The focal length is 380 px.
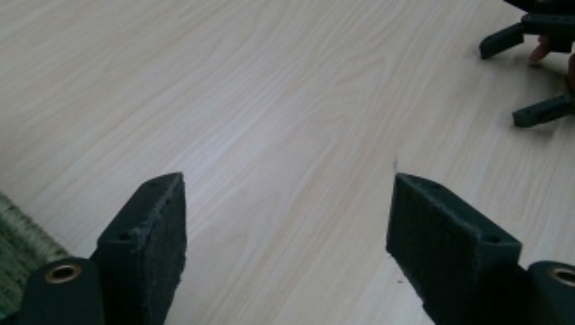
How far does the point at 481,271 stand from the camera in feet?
0.235

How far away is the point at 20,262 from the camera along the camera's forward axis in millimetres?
215

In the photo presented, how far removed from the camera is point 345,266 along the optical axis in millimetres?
267

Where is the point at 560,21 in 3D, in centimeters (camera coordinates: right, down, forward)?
(25.6, -13.2, 38.4)

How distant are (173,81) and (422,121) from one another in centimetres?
22.7

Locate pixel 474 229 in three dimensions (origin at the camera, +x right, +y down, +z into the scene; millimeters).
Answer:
(35, 13, 74)

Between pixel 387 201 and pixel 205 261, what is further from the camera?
pixel 387 201

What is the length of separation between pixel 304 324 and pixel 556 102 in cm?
29.9

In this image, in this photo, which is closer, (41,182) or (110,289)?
(110,289)

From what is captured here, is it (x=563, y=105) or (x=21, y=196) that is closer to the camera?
(x=21, y=196)

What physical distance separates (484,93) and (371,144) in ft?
0.511

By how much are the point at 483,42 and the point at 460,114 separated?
0.096 m

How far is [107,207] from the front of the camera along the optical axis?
25.1 cm

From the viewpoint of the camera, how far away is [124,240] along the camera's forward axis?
0.217 ft

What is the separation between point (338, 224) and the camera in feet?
0.932

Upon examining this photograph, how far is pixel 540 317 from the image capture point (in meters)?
0.062

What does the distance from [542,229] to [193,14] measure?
367mm

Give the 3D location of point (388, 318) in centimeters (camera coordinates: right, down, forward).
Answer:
(6.7, 10.4, 25.5)

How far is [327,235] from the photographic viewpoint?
0.277 m

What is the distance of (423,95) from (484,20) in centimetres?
17.5

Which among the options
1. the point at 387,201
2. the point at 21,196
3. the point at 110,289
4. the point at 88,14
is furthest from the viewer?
the point at 88,14

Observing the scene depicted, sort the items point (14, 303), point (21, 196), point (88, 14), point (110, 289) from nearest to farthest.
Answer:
point (110, 289)
point (14, 303)
point (21, 196)
point (88, 14)

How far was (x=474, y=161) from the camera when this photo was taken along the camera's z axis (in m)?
0.348
